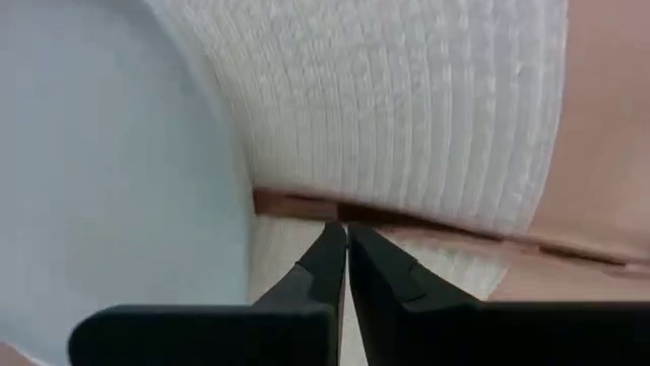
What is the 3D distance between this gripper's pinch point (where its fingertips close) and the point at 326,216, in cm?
1.7

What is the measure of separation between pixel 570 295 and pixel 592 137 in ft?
0.179

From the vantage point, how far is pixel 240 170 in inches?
4.77

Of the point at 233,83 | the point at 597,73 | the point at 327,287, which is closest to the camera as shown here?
the point at 327,287

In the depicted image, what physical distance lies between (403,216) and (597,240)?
0.059 meters

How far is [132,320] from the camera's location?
3.3 cm

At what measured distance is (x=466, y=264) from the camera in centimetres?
11.6

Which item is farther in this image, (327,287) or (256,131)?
(256,131)

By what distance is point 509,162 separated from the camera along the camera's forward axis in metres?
0.100

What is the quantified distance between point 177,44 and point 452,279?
12.5 centimetres

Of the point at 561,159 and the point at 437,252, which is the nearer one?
the point at 561,159

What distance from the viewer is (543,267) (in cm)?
11.0

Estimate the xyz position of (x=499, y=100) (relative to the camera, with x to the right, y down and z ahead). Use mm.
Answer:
(50, -23, 94)

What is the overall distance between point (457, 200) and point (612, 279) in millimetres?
55

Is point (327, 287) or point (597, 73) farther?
point (597, 73)

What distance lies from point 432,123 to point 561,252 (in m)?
0.060

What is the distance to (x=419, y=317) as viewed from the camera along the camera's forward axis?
5.2 cm

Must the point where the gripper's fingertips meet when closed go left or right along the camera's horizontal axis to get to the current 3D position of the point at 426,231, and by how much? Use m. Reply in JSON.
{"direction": "right", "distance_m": 0.026}

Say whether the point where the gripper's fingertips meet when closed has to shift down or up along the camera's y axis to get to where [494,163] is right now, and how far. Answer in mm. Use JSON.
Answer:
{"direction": "up", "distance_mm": 24}

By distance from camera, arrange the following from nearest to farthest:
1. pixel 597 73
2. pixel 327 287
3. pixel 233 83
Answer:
pixel 327 287 < pixel 597 73 < pixel 233 83

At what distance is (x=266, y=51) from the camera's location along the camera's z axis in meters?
0.105

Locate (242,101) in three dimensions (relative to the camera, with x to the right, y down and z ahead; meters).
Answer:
(-0.028, -0.027, 0.113)

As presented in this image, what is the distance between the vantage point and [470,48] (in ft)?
0.298

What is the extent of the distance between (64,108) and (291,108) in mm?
92

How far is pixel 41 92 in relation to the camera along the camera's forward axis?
12.7 cm

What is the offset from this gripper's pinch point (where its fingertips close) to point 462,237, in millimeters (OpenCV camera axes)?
(38, 1, 6)

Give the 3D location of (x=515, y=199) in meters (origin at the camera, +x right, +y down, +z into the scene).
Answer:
(0.060, 0.006, 0.103)
